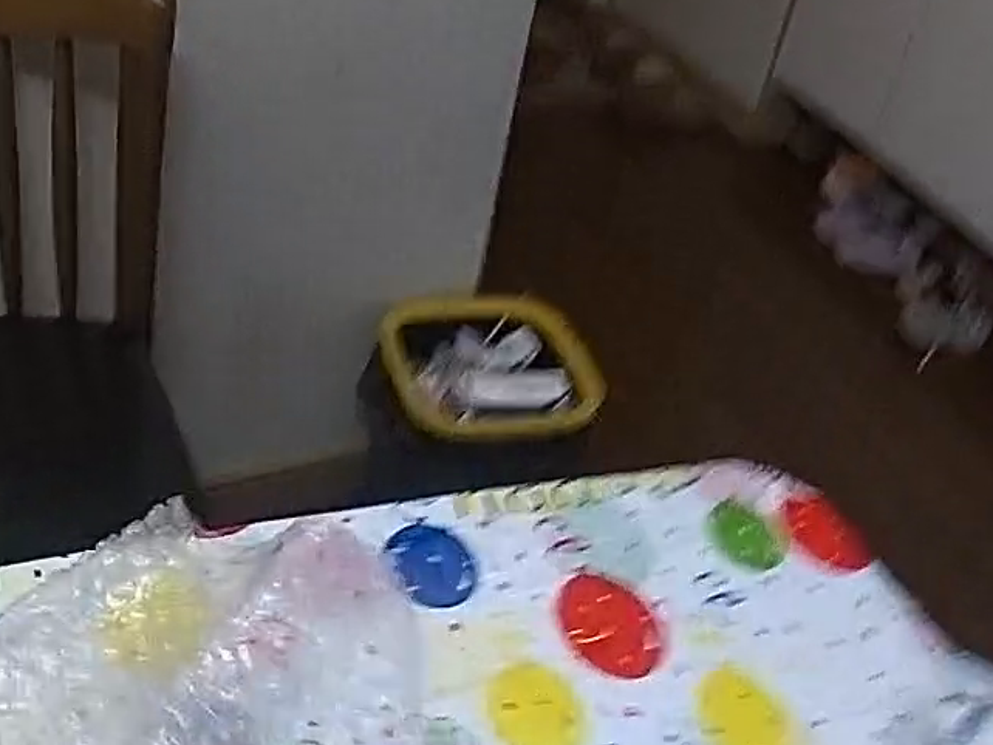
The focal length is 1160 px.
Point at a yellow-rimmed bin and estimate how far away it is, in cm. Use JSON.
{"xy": [423, 447], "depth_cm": 121.6}
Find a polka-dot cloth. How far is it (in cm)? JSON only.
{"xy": [664, 663], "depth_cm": 43.1}
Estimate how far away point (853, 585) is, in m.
0.48
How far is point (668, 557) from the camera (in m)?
0.47
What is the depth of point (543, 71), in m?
2.46
